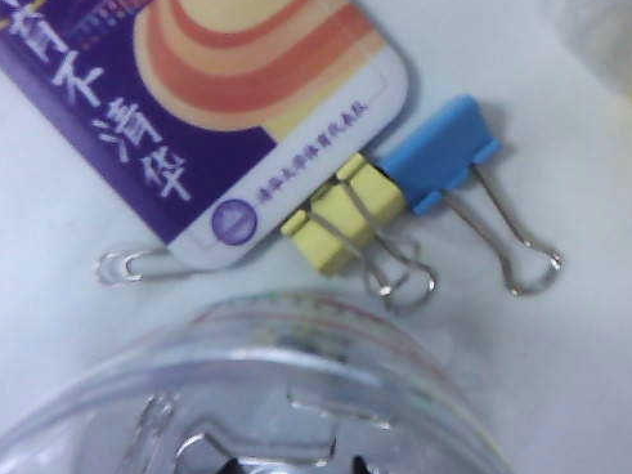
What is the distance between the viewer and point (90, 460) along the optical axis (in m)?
0.139

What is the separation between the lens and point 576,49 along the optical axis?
137 mm

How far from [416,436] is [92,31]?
119 millimetres

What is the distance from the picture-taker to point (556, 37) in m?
0.137

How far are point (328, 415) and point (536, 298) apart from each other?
0.057m

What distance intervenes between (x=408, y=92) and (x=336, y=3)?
26 mm

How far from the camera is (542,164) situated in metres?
0.138

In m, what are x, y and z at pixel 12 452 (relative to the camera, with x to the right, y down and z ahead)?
(-0.070, 0.050, 0.140)

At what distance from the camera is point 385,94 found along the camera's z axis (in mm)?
136

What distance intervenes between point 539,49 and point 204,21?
0.079m

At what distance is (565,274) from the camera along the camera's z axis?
13.9 centimetres

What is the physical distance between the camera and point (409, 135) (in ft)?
0.444

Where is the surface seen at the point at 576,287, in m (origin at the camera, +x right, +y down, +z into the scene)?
(0.063, 0.012, 0.139)

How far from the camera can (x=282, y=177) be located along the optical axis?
0.447 ft

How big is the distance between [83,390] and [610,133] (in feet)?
0.456

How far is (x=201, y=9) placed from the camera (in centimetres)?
13.4

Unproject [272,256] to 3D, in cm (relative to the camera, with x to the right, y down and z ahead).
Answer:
(-1.0, 0.5, 13.9)

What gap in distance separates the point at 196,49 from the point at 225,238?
4.3 cm
